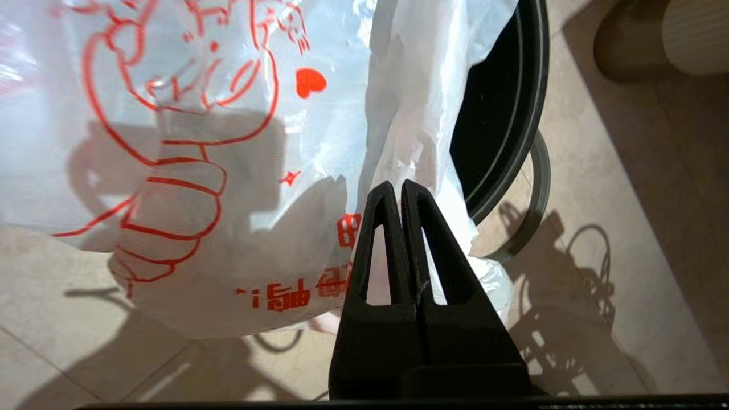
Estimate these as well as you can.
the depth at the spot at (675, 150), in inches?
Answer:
27.6 inches
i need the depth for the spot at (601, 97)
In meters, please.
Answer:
0.625 meters
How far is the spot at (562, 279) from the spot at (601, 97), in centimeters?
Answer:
32.1 centimeters
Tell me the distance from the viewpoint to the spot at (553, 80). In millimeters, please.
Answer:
587 millimeters
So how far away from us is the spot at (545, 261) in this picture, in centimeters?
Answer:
62.9 centimeters
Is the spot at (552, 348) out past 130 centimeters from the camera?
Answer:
no
